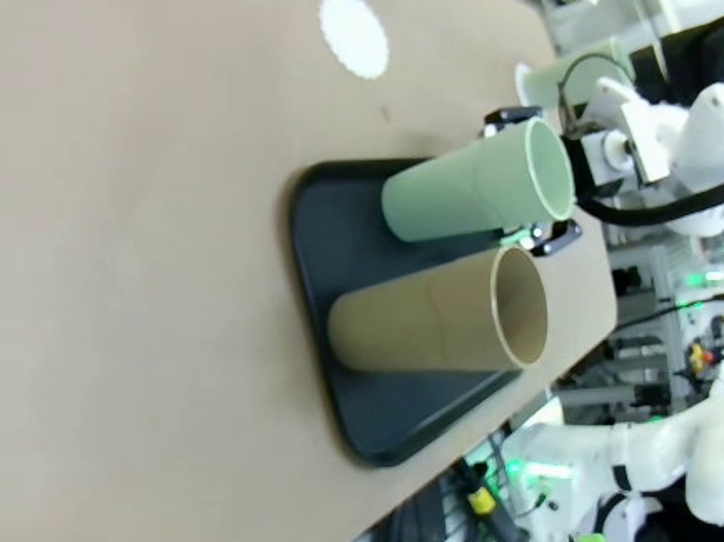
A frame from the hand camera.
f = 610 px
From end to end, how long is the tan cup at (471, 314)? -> 17 centimetres
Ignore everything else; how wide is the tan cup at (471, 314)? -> 7 centimetres
